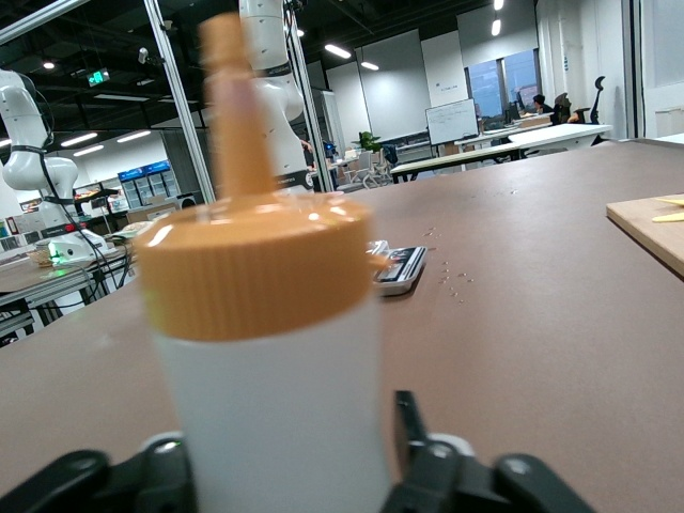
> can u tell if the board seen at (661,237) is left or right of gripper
right
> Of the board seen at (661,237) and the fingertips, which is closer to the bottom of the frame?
the fingertips
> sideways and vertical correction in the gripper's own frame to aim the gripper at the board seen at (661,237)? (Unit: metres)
right: 0.344 metres, up: 0.050 metres
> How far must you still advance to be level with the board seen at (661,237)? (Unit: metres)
0.269 metres
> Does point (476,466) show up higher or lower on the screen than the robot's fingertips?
lower
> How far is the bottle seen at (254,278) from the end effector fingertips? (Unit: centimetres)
10.0 centimetres
